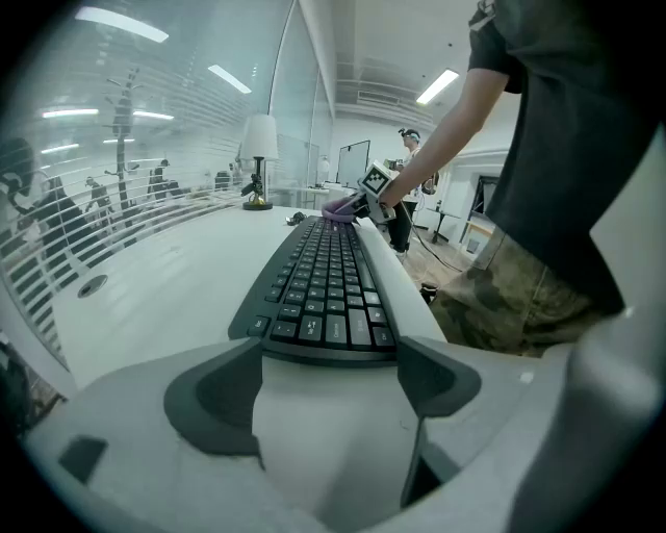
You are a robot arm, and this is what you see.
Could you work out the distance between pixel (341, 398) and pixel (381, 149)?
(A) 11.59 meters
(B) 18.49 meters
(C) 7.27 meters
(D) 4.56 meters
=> D
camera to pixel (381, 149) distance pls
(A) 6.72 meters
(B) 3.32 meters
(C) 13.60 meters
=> B
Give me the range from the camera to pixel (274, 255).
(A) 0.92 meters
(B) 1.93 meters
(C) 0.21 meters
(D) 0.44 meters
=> C
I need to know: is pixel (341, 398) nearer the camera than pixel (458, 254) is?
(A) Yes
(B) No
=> A
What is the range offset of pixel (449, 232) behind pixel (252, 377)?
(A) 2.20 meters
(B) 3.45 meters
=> B
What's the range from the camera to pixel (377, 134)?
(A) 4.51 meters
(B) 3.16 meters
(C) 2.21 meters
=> B
